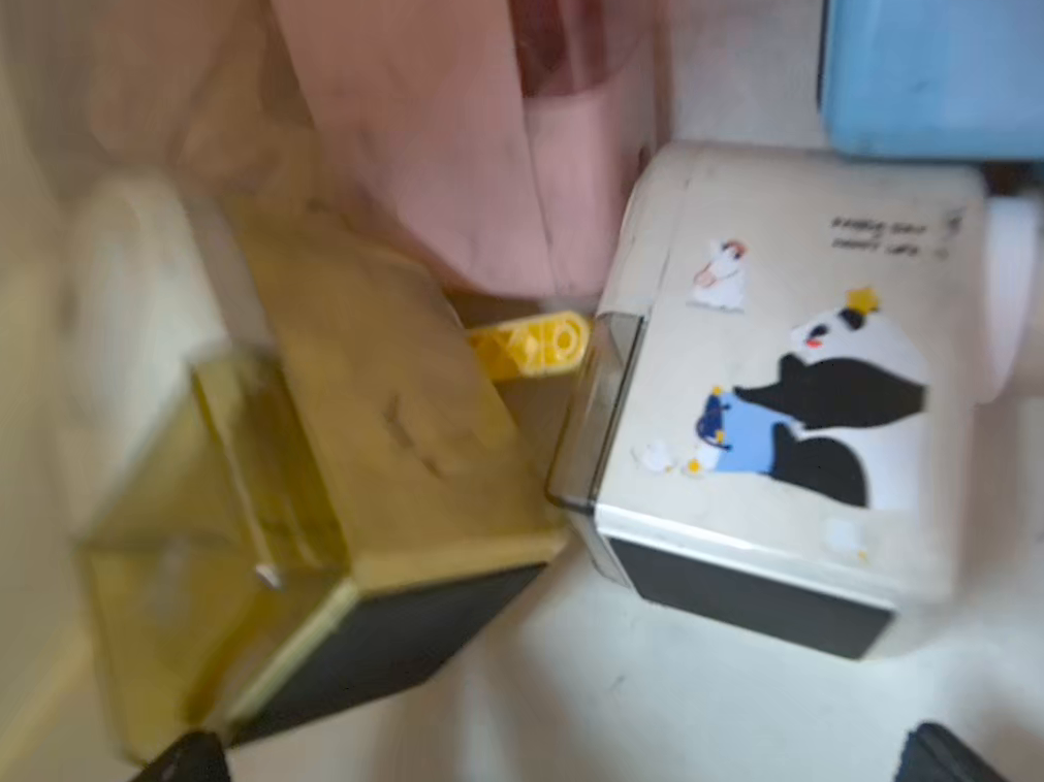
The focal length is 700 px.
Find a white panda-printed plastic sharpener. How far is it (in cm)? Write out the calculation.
Position in the image: (830, 302)
Endpoints: (742, 626), (879, 164)
Size in the image = √((879 − 742)² + (626 − 164)²) = 482 px
Actual size ≈ 8.2 cm
Depth = focal length × actual size ÷ size in the image = 700 × 8.2 ÷ 482 = 11.9 cm
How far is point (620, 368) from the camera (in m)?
0.124
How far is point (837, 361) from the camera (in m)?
0.115
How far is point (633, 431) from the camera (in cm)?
11.8
